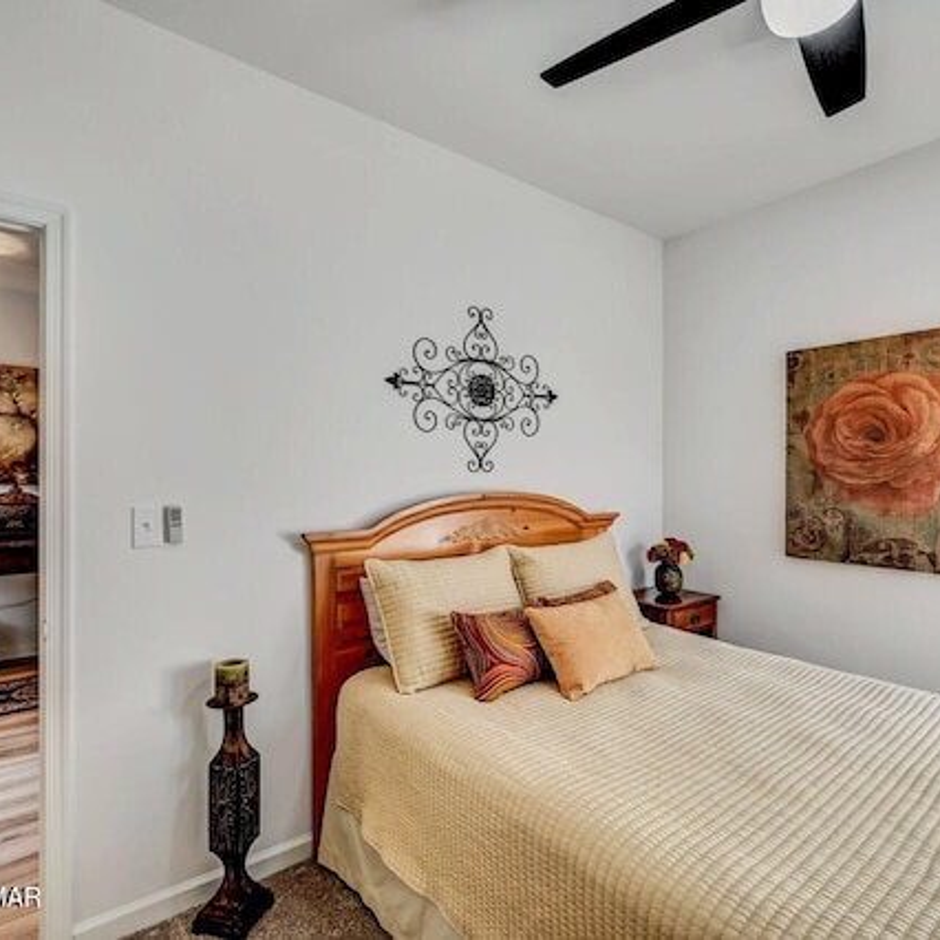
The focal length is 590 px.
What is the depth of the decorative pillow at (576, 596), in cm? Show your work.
Edge pixels: (534, 606), (615, 585)
Physical size ≈ 32.3 cm
Size in pixels = √((615 − 534)² + (606 − 585)²) = 84 px
Depth = focal length × physical size / size in pixels = 590 × 32.3 / 84 = 226.9 cm
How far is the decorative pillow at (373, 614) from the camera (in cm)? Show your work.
Edge pixels: (364, 576), (384, 661)
Physical size ≈ 32.0 cm
Size in pixels = √((384 − 364)² + (661 − 576)²) = 87 px
Depth = focal length × physical size / size in pixels = 590 × 32.0 / 87 = 217.0 cm
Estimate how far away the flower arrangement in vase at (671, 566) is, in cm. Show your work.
Edge pixels: (670, 536), (670, 605)
Physical size ≈ 35.9 cm
Size in pixels = 605 − 536 = 69 px
Depth = focal length × physical size / size in pixels = 590 × 35.9 / 69 = 307.0 cm
